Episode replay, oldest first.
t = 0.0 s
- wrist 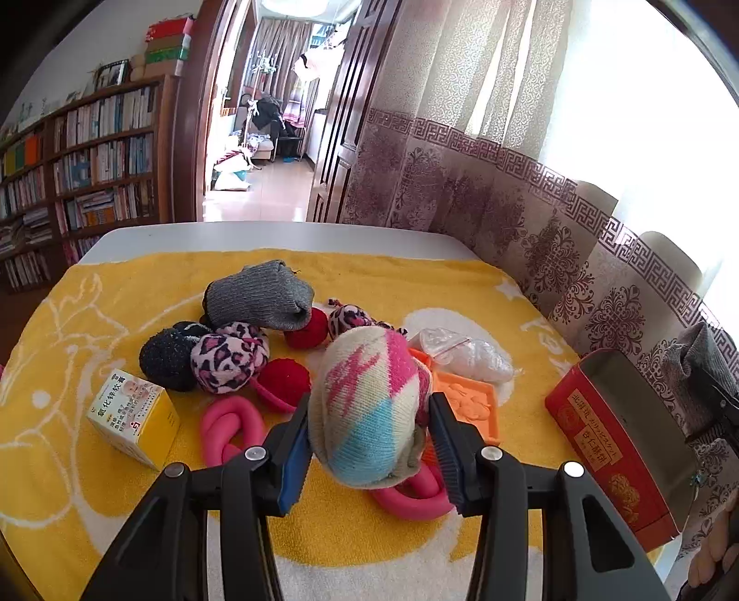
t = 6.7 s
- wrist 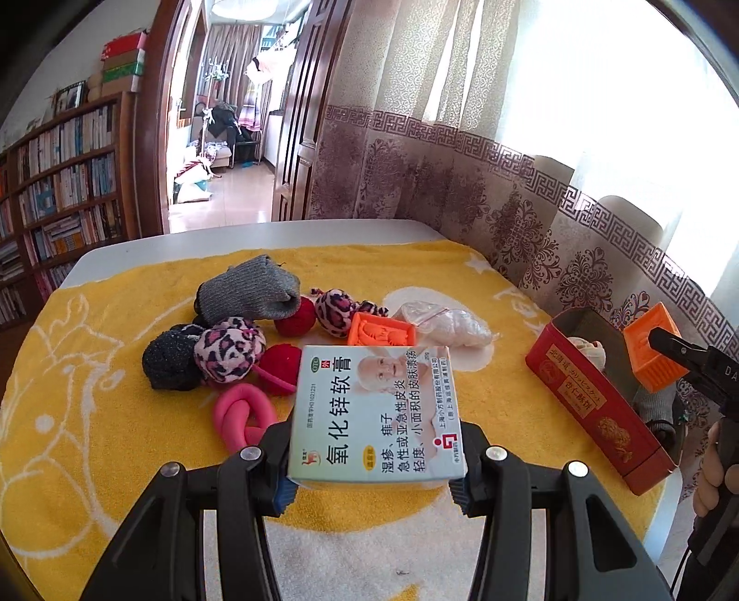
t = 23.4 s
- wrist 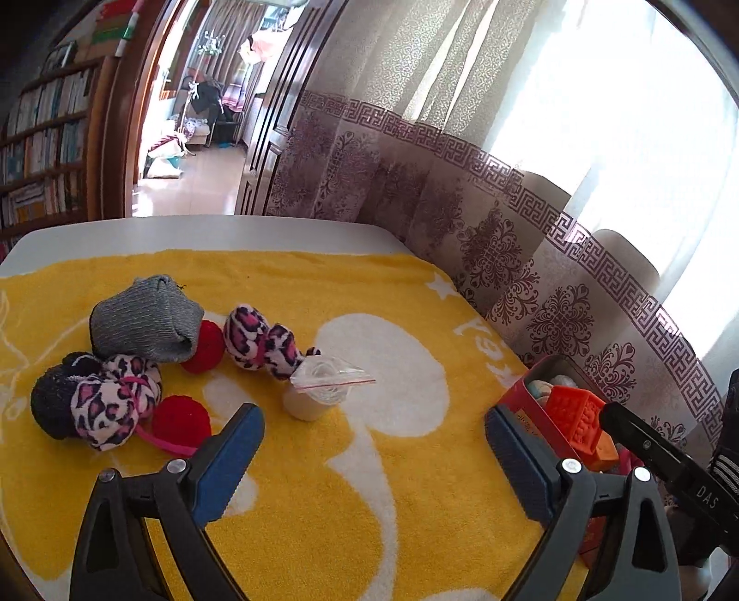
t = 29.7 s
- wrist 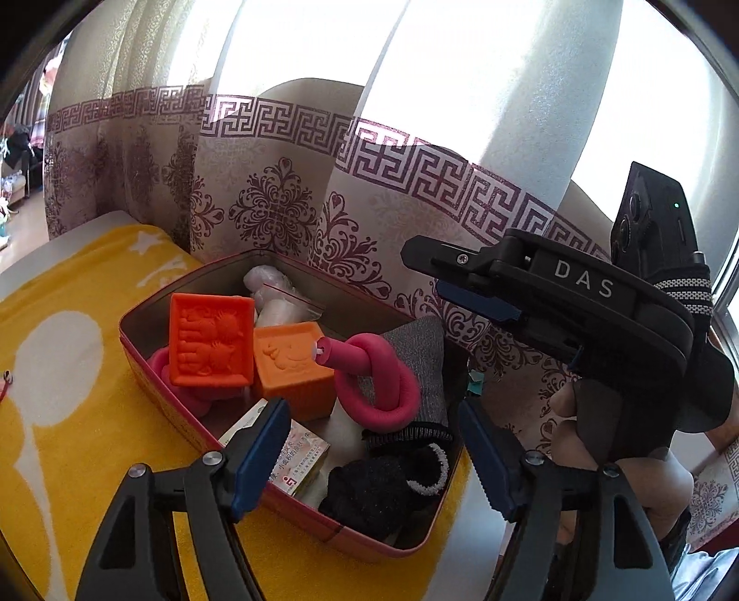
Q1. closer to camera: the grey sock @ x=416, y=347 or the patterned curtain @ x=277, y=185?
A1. The grey sock.

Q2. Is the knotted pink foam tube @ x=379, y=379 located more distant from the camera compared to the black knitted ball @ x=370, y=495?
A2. Yes.

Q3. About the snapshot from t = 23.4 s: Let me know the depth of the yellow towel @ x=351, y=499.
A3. About 167 millimetres.

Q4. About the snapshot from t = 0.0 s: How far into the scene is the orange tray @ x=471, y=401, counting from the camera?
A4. About 188 millimetres.

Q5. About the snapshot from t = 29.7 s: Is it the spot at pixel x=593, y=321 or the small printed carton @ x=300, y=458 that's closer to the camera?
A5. The spot at pixel x=593, y=321.

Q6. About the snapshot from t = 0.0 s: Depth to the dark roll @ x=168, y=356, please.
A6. About 164 millimetres.

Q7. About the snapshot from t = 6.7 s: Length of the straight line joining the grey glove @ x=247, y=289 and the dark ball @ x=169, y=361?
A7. About 88 millimetres.

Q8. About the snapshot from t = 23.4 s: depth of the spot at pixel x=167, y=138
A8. About 1837 millimetres.

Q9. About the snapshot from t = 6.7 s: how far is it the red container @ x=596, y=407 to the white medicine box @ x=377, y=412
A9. About 283 millimetres.

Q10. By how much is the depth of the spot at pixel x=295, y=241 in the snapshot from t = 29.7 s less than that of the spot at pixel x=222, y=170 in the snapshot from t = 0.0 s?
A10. 2071 millimetres.

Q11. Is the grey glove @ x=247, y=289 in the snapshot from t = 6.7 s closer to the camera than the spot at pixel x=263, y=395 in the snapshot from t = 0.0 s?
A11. No.

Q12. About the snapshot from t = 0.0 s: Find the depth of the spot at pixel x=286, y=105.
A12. About 3123 millimetres.

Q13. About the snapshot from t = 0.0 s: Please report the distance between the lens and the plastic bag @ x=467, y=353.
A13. About 264 millimetres.

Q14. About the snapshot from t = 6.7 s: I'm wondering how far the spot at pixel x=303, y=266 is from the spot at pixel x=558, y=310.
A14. About 470 millimetres.

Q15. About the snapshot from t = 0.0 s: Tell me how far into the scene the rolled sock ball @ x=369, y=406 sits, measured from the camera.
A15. About 84 millimetres.

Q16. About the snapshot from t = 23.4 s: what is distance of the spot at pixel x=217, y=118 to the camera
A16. About 2818 millimetres.

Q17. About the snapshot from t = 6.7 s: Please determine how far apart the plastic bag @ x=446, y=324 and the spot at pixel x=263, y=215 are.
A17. About 2471 millimetres.

